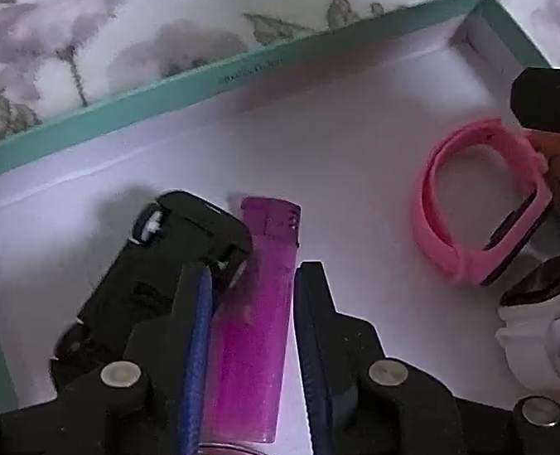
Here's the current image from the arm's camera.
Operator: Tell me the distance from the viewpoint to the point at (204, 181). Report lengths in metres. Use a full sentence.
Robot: Looking through the camera, the point at (204, 181) is about 0.183 m away.
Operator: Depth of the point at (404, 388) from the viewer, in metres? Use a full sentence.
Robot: The distance between the lens and the point at (404, 388) is 0.081 m.
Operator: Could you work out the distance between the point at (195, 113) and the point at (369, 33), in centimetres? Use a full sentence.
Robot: In the real scene, the point at (195, 113) and the point at (369, 33) are separated by 7.7 cm, point to point.
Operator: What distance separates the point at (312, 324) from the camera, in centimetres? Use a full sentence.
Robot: Seen from the camera, the point at (312, 324) lies at a depth of 10.3 cm.
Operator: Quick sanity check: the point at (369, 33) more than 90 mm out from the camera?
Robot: Yes.
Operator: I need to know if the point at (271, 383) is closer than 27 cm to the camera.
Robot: Yes.
